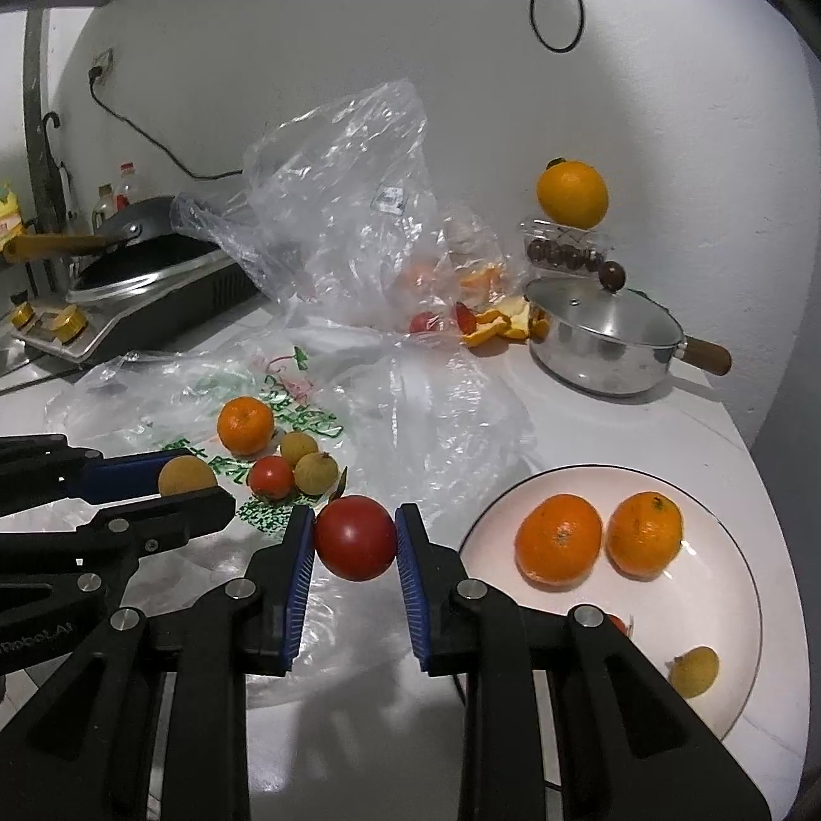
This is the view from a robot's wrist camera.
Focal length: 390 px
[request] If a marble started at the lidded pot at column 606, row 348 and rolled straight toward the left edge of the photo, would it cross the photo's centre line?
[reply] yes
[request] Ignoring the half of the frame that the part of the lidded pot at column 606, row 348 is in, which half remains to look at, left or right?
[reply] left
